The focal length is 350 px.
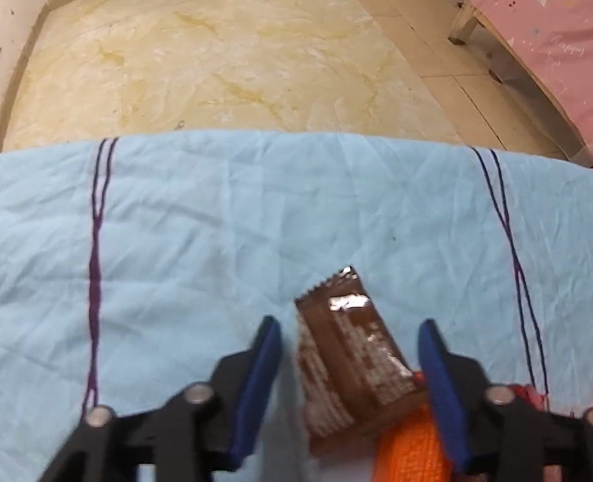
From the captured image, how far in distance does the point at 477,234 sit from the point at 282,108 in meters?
1.11

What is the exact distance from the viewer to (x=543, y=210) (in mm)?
167

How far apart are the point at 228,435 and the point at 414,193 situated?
134 mm

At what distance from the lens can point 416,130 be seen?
1173mm

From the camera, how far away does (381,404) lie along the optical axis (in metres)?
0.10

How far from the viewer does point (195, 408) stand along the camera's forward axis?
0.244ft

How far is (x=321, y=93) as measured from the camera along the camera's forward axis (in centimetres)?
119.9

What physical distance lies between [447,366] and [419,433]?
0.03 metres

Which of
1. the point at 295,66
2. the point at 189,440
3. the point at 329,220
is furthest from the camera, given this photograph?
the point at 295,66

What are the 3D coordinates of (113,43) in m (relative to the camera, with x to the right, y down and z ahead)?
(-0.877, -0.888, 1.262)

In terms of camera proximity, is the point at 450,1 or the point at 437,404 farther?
the point at 450,1

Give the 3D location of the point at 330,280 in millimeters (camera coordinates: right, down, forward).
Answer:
(13, 15, 128)

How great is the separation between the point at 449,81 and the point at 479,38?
1.633 ft

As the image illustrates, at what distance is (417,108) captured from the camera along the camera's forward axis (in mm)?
1219

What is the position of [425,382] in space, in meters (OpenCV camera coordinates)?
(0.039, 0.045, 0.098)

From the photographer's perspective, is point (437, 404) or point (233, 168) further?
point (233, 168)

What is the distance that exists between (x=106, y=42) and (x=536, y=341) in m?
1.81

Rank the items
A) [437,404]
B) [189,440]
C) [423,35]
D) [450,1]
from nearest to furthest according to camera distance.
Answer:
[189,440] < [437,404] < [423,35] < [450,1]

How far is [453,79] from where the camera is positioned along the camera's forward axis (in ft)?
4.34

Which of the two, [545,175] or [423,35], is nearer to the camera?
[545,175]

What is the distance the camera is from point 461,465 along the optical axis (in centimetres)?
6.0

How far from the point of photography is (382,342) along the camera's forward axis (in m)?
0.11

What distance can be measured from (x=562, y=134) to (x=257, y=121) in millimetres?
1298
